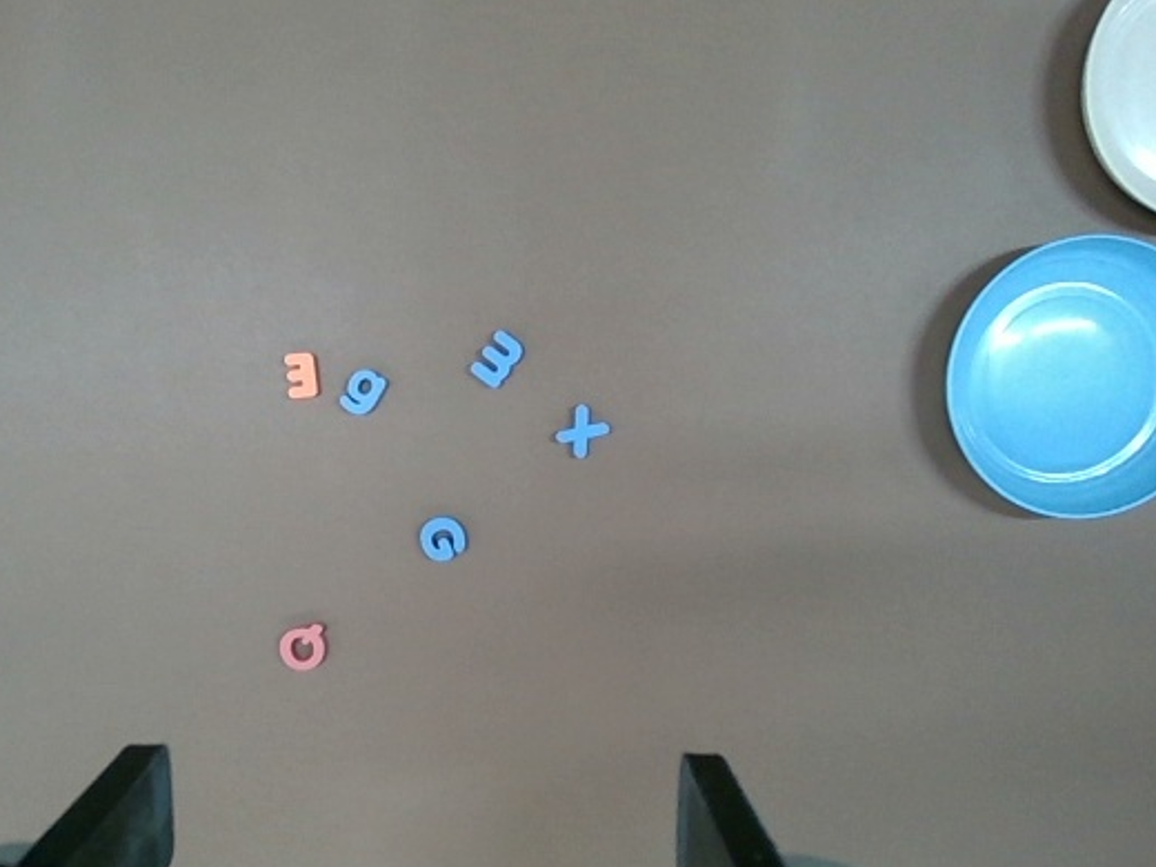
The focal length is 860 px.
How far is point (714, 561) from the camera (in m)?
0.636
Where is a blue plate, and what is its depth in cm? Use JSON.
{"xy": [1068, 350], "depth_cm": 61.3}
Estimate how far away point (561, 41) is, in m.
0.598
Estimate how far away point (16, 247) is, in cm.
61.4
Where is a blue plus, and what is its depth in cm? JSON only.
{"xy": [585, 427], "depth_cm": 62.2}
